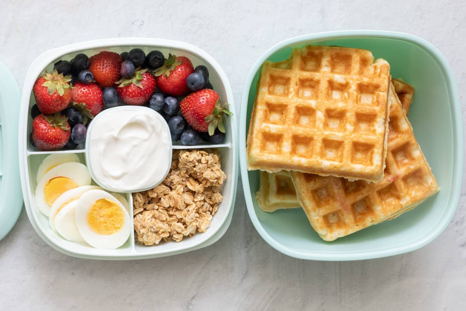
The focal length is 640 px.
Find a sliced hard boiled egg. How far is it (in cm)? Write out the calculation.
Position in the image: (102, 220)
Opposite edges: (83, 194), (120, 245)
Span in the image = √((120 − 83)² + (245 − 194)²) = 63 px
Actual span ≈ 5.1 cm
Distance from the camera = focal length × actual span ÷ span in the image = 640 × 5.1 ÷ 63 = 51.8 cm
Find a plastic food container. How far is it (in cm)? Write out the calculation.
Position in the image: (37, 155)
Opposite edges: (24, 86), (229, 217)
Span in the image = √((229 − 24)² + (217 − 86)²) = 243 px
Actual span ≈ 19.2 cm
Distance from the camera = focal length × actual span ÷ span in the image = 640 × 19.2 ÷ 243 = 50.6 cm
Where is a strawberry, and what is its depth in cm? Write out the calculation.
Position in the image: (205, 111)
Opposite edges: (184, 97), (224, 124)
Span in the image = √((224 − 184)² + (124 − 97)²) = 48 px
Actual span ≈ 3.7 cm
Distance from the camera = focal length × actual span ÷ span in the image = 640 × 3.7 ÷ 48 = 49.3 cm
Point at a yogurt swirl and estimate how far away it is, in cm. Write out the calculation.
Position in the image: (129, 149)
Opposite edges: (112, 191), (145, 107)
Span in the image = √((145 − 112)² + (191 − 107)²) = 90 px
Actual span ≈ 7.0 cm
Distance from the camera = focal length × actual span ÷ span in the image = 640 × 7.0 ÷ 90 = 49.8 cm
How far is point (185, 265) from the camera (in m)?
0.55
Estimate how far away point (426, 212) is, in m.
0.51
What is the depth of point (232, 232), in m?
0.55
